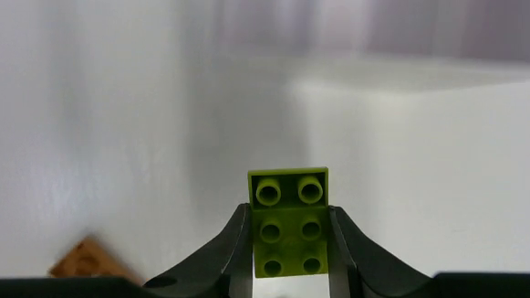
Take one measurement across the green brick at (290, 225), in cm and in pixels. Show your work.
Physical size ≈ 4.3 cm
Edge pixels: (287, 169), (293, 274)
Size in pixels = √((293 - 287)² + (274 - 169)²) = 105 px
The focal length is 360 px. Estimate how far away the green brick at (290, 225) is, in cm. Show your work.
Depth = focal length × physical size / size in pixels = 360 × 4.3 / 105 = 14.7 cm
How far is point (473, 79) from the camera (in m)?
0.253
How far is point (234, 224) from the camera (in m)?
0.123
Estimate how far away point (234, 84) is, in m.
0.232
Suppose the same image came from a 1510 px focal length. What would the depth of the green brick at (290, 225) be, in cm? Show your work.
Depth = focal length × physical size / size in pixels = 1510 × 4.3 / 105 = 61.8 cm
